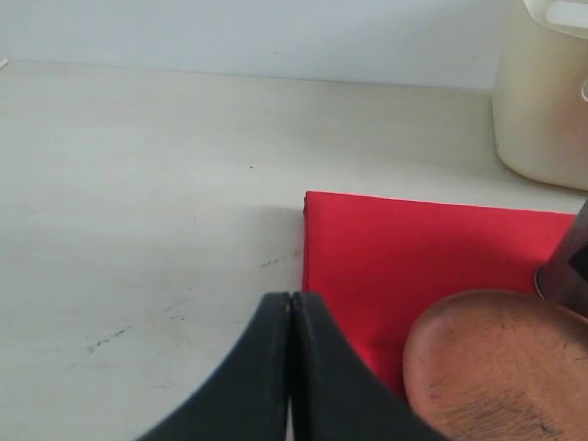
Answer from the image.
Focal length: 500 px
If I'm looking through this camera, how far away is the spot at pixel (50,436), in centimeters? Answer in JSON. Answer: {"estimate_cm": 27.5}
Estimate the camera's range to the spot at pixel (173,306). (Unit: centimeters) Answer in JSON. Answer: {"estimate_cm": 34.8}
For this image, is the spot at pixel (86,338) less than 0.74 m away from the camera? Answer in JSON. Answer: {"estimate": true}
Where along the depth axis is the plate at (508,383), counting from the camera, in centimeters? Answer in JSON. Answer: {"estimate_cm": 29.6}
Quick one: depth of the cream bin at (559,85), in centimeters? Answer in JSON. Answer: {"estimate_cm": 43.1}
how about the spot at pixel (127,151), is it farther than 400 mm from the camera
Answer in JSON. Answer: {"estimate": true}
